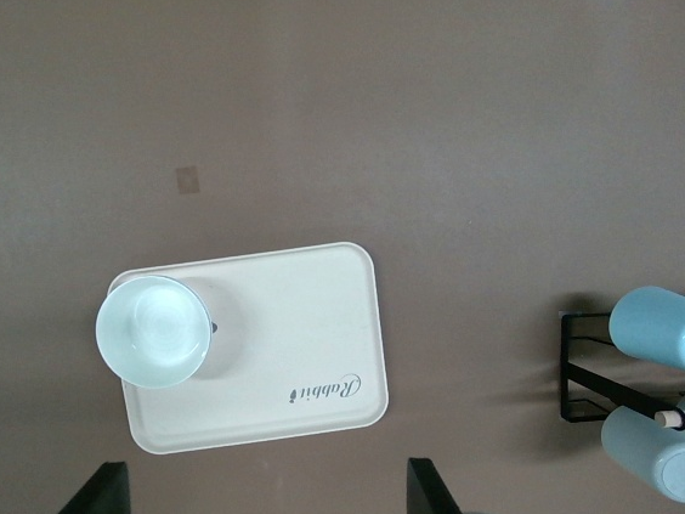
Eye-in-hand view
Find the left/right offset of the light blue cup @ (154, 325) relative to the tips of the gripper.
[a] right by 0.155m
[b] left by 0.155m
b
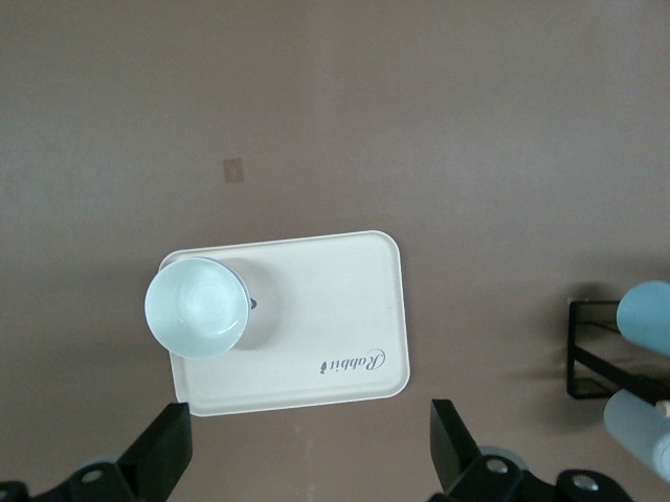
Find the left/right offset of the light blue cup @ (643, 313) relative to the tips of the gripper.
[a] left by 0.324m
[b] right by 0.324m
b
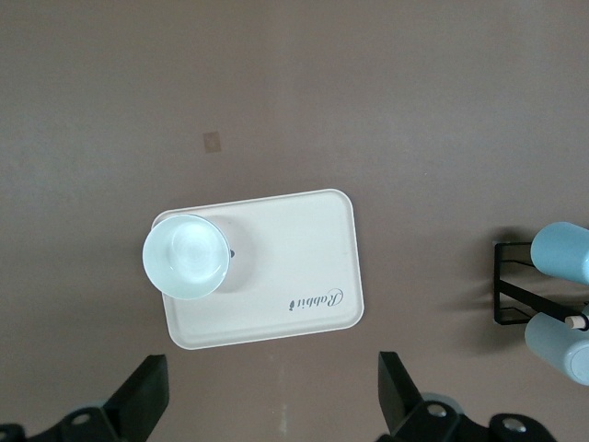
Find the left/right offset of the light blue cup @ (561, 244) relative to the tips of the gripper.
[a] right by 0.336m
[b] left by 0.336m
a
